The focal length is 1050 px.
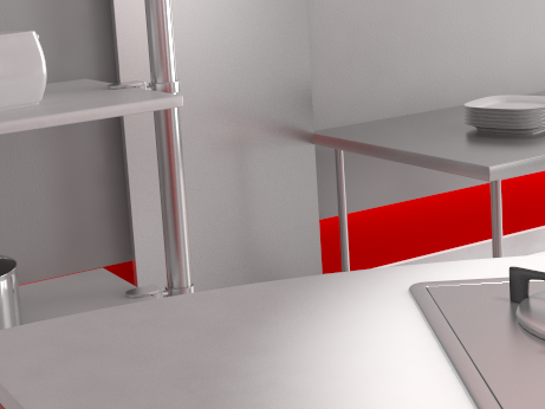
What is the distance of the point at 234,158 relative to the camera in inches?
115

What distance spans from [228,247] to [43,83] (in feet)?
3.00

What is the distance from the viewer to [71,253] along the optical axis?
2786 millimetres

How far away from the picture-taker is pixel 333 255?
12.0ft

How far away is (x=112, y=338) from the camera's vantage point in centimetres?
96

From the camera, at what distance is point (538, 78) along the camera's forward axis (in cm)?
361

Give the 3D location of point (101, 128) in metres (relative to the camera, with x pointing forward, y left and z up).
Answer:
(2.77, 0.46, 0.20)

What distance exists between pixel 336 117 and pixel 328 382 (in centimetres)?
237

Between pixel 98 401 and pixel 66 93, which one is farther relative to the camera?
pixel 66 93

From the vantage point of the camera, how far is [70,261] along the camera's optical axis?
9.15ft

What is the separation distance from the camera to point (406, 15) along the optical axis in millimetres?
3264

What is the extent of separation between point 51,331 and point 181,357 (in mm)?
150

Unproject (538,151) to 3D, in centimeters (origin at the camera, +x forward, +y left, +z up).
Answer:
(263, -64, 13)

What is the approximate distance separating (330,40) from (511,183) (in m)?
1.23

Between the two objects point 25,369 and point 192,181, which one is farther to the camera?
point 192,181

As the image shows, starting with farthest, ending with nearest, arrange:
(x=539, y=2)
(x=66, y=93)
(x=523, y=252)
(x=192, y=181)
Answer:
(x=523, y=252)
(x=539, y=2)
(x=192, y=181)
(x=66, y=93)

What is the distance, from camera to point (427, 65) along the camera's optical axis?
3.34 m

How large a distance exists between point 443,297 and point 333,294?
0.11 metres

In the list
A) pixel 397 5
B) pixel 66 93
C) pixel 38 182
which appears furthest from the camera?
pixel 397 5

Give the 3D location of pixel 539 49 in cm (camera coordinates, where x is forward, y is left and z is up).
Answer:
(359, -88, 52)

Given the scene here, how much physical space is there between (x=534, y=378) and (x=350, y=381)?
137 mm

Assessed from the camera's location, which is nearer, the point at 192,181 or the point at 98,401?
the point at 98,401

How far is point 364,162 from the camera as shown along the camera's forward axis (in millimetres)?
3271
